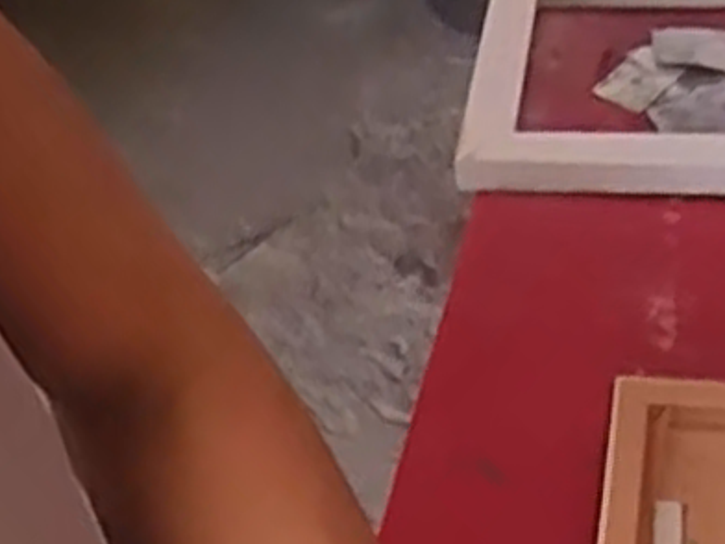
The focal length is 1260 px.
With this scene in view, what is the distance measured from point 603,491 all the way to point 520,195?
292 mm

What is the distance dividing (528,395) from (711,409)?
114 mm

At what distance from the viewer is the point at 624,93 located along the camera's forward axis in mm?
896

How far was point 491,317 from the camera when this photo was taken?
75.8 centimetres

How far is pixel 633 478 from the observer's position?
23.01 inches

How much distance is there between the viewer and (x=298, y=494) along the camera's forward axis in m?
0.361

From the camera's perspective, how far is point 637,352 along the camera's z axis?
2.282 ft

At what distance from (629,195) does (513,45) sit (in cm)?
18.4

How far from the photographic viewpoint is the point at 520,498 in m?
0.621

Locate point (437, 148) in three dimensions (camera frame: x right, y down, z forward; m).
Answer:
(0.134, -0.217, 2.243)

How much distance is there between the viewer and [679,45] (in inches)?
36.09

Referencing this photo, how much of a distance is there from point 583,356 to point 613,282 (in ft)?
0.201

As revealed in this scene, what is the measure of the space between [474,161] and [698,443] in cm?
29.0

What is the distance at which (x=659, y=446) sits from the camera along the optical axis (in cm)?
59.7

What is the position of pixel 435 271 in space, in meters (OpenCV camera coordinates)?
(0.114, -0.001, 1.960)

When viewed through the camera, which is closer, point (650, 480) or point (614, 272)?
point (650, 480)

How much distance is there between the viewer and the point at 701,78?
89.1 cm

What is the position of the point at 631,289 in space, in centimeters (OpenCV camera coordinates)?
(15.8, 1.0, 73.1)

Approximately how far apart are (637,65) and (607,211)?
0.540 ft
